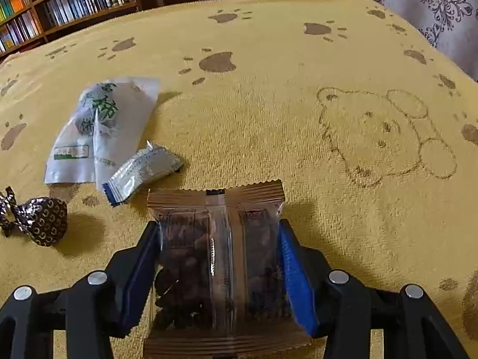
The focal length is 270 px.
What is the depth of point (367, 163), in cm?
14.8
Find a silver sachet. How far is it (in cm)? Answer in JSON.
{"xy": [142, 170], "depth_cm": 15.3}
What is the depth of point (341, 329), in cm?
5.3
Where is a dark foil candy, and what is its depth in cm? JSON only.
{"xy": [26, 216], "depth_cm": 12.6}
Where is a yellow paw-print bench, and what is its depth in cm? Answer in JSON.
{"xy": [306, 132], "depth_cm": 17.3}
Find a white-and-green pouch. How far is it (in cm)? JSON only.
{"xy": [103, 127], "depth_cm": 17.5}
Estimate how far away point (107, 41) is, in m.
0.36
